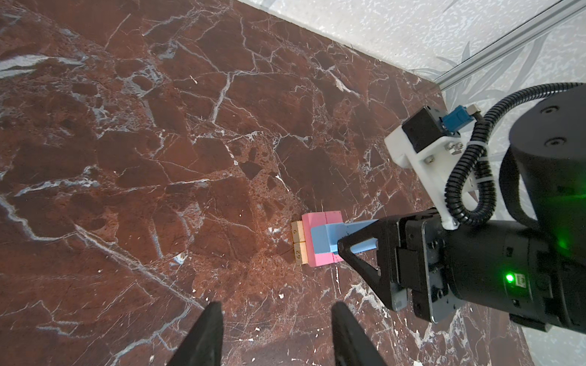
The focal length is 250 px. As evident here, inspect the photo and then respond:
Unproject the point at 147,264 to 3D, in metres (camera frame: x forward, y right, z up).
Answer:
(0.232, -0.138, -0.071)

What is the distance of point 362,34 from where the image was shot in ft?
1.843

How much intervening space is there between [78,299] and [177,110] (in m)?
0.194

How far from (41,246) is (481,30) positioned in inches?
34.99

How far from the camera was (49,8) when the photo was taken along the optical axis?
0.780ft

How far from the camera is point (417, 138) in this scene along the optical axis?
214mm

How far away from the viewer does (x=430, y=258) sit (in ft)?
0.600

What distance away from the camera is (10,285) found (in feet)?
0.588

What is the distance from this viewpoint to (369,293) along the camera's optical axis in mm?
378

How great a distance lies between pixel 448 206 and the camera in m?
0.184

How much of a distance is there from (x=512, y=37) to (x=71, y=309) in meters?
0.957

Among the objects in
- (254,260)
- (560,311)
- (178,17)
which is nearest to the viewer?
(560,311)

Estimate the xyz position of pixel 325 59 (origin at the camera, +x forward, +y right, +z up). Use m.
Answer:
(0.475, 0.060, 0.220)

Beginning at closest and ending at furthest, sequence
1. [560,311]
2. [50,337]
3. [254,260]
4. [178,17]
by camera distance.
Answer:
1. [560,311]
2. [50,337]
3. [254,260]
4. [178,17]

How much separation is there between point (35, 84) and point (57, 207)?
0.111 m

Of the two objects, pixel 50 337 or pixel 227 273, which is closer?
pixel 50 337

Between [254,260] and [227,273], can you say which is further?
[254,260]

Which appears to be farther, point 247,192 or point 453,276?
point 247,192

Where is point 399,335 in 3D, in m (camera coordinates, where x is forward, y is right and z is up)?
(0.389, 0.157, -0.212)

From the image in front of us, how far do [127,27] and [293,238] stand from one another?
31.0 cm

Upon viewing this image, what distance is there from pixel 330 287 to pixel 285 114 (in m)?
0.239

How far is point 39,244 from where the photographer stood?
19.3cm

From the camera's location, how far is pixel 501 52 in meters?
0.667
